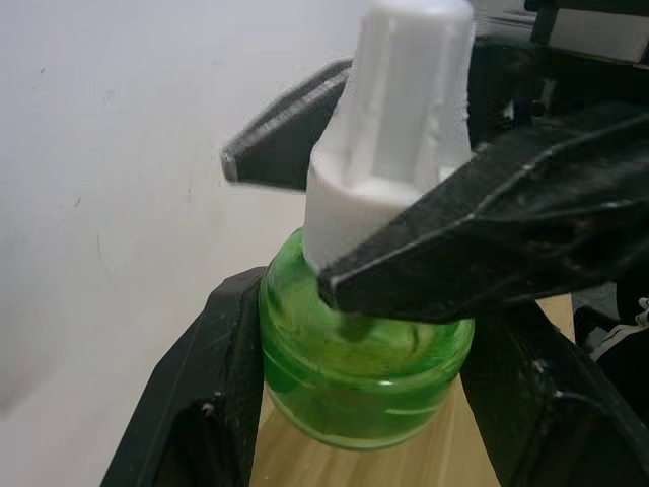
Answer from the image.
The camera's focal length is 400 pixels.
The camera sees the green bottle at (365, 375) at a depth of 2.5 in.
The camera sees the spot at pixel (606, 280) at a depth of 2.5 in.
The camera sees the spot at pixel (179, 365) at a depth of 2.5 in.
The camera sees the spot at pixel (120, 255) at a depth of 9.0 in.
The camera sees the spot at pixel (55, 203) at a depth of 7.3 in.
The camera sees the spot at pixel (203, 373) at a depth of 2.4 in.
